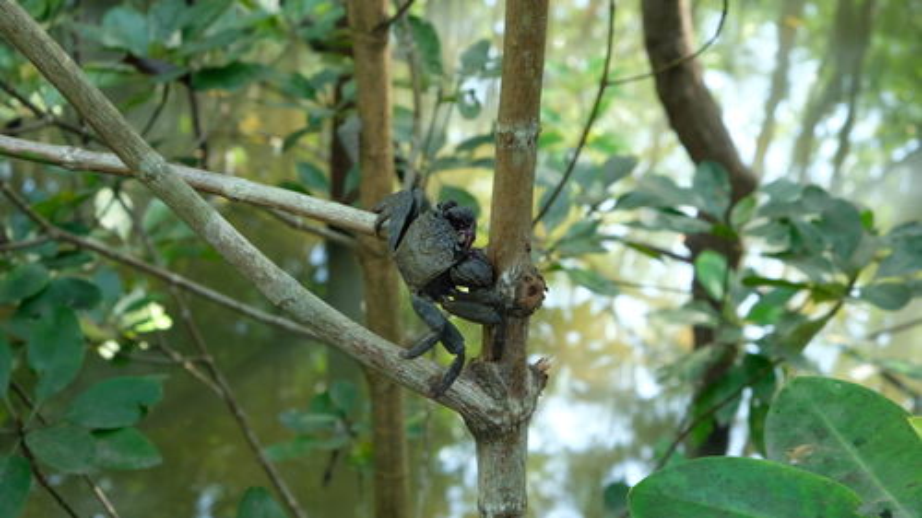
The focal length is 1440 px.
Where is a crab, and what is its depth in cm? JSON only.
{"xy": [439, 271], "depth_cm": 64.9}
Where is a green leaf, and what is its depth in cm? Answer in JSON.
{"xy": [117, 402], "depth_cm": 75.8}
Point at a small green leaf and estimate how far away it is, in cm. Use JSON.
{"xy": [740, 491], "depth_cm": 52.2}
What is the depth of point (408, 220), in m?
0.677
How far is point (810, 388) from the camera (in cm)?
57.2
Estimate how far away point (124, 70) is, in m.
0.906
